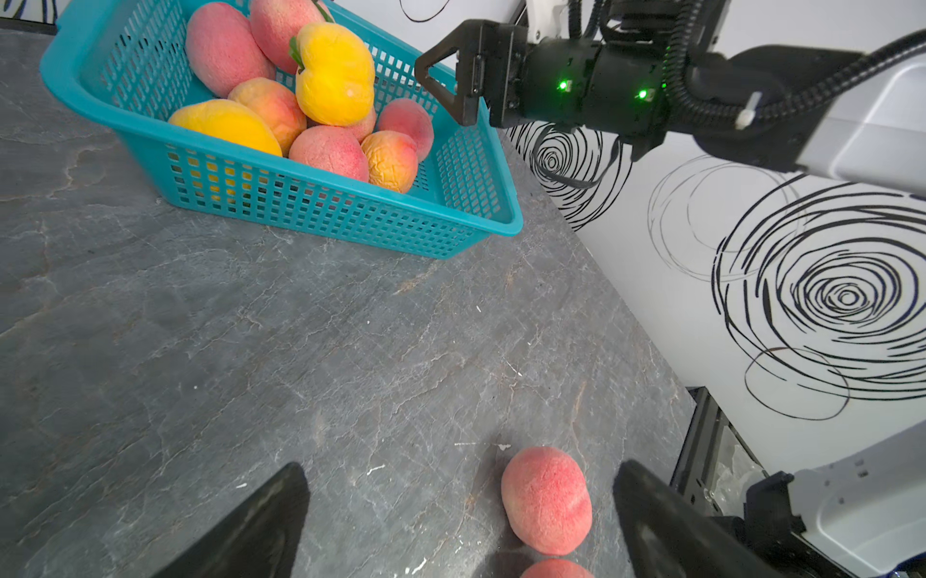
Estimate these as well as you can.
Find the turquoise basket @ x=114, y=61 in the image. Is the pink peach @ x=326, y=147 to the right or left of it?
right

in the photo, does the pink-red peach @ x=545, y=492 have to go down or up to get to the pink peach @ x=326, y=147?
up

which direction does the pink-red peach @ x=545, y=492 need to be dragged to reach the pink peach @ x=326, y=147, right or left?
left

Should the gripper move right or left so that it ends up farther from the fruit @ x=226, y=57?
right

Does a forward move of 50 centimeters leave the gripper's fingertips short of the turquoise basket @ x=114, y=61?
no

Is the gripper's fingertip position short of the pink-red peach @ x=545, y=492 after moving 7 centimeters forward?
yes

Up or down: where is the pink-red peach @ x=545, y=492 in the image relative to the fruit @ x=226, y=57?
down

